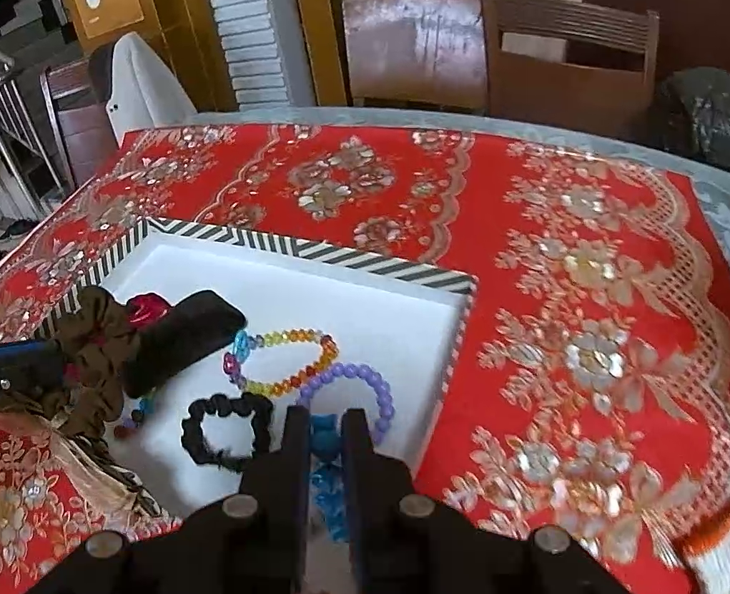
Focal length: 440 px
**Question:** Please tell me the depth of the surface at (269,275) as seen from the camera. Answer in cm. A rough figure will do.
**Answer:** 38

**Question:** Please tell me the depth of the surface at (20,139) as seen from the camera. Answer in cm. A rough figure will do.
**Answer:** 176

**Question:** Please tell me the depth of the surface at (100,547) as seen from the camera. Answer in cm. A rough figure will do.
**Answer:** 6

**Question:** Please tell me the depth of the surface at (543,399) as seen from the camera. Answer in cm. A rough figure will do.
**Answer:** 27

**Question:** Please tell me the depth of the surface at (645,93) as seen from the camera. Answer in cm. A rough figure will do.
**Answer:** 72

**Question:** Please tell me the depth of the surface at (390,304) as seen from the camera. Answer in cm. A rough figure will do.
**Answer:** 34

